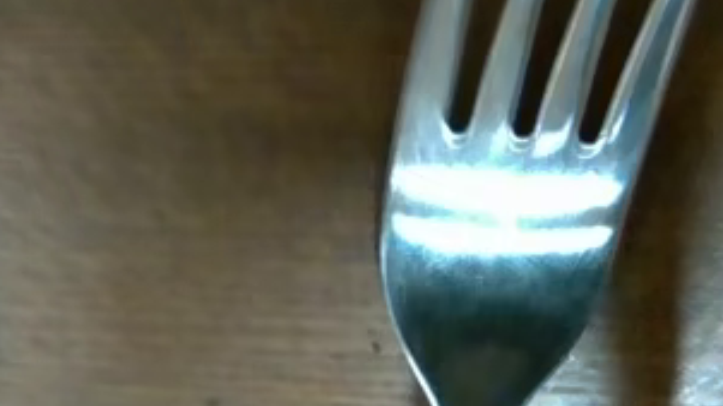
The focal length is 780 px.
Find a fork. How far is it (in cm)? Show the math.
Pixel: (508, 200)
Edge pixels: (394, 139), (622, 215)
Apparent span = √((622 - 394)² + (215 - 139)²) = 240 px
Real span ≈ 2.6 cm
Distance from the camera = focal length · real span / apparent span = 780 · 2.6 / 240 = 8.4 cm
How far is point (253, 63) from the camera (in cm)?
8.5
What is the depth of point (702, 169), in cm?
8.4
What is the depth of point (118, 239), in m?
0.096
